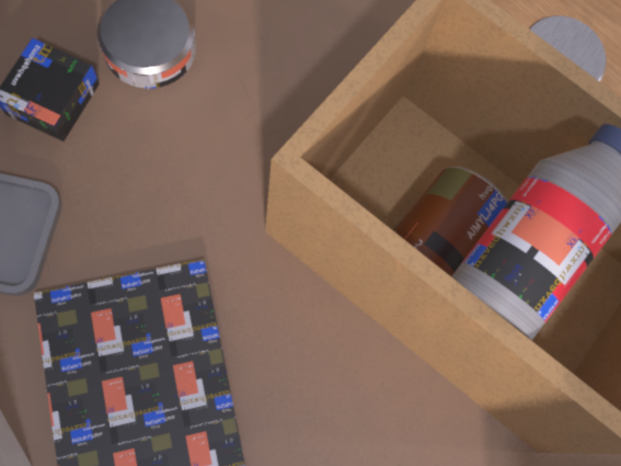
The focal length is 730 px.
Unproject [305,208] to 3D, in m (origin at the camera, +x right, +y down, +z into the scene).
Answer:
(-0.004, -0.017, 0.518)

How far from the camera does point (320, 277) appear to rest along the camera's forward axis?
638 millimetres

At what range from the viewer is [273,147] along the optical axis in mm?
668

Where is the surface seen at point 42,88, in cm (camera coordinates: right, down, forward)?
(-22.8, -12.3, 62.7)

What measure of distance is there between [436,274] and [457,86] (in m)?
0.22

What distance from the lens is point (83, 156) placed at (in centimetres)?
65.1

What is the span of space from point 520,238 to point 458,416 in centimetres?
21.4

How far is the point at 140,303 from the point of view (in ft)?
1.99

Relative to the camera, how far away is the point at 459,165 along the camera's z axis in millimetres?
676

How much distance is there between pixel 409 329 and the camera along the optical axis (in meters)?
0.58

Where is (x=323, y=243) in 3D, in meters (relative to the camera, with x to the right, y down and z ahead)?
(0.010, 0.008, 0.555)

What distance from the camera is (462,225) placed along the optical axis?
581mm

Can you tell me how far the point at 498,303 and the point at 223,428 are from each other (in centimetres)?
25.4

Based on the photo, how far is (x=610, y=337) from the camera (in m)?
0.61

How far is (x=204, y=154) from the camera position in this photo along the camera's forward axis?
66.1 centimetres

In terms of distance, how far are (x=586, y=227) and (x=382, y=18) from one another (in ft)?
1.13
